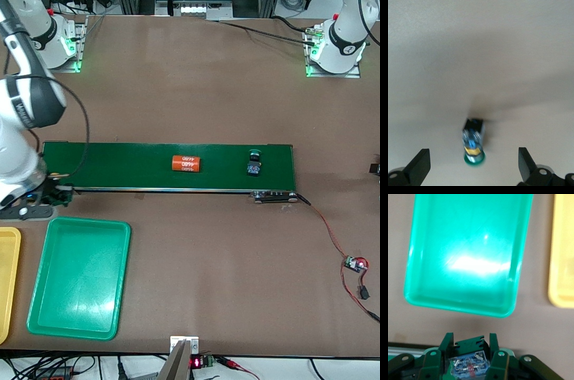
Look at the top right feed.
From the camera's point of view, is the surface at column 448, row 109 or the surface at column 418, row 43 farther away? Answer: The surface at column 448, row 109 is more distant.
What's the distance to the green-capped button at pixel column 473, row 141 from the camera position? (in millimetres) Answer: Estimated at 219 mm.
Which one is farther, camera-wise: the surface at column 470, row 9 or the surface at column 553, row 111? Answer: The surface at column 553, row 111 is more distant.
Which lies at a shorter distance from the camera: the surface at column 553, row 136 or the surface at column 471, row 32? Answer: The nearer one is the surface at column 471, row 32.
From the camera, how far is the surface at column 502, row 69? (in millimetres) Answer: Depth: 199 mm.
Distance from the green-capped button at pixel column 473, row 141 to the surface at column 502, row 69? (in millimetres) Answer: They're about 111 mm apart.
